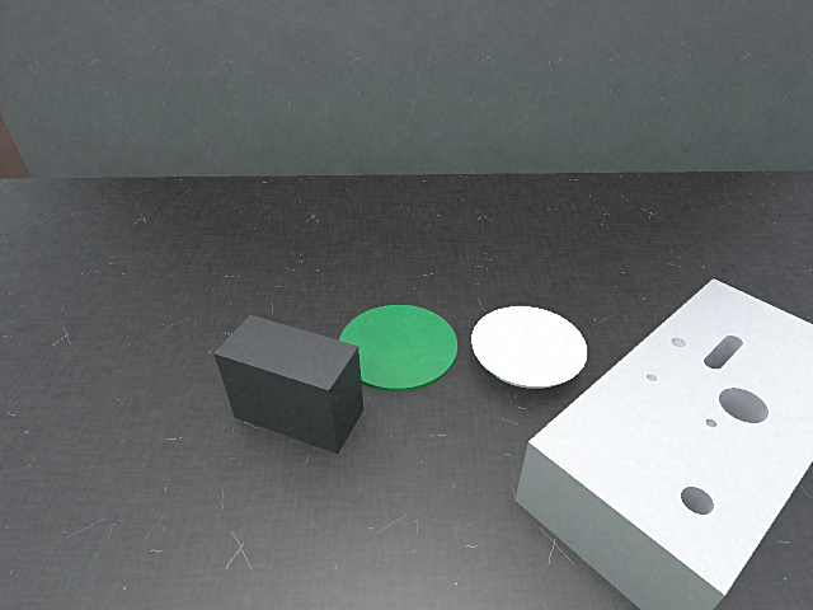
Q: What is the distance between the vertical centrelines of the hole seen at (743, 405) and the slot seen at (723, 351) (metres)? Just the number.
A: 0.04
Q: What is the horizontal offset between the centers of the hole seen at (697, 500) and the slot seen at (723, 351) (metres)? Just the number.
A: 0.12
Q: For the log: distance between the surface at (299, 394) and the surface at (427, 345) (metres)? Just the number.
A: 0.13
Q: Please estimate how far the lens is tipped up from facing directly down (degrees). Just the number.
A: 50
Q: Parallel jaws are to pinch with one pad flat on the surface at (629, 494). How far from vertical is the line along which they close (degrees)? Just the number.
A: 0
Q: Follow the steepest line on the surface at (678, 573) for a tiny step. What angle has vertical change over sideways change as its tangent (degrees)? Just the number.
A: 90
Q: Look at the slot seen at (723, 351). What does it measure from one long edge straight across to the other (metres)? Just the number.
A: 0.01
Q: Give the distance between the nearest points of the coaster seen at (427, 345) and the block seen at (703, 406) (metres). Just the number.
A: 0.10
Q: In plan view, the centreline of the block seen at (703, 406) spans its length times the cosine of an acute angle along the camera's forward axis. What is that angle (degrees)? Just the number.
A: 48
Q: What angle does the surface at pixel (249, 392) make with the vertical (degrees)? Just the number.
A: 0
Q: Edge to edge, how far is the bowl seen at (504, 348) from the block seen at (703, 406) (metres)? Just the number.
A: 0.03
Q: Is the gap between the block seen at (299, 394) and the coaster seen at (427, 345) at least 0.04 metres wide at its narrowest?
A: No.
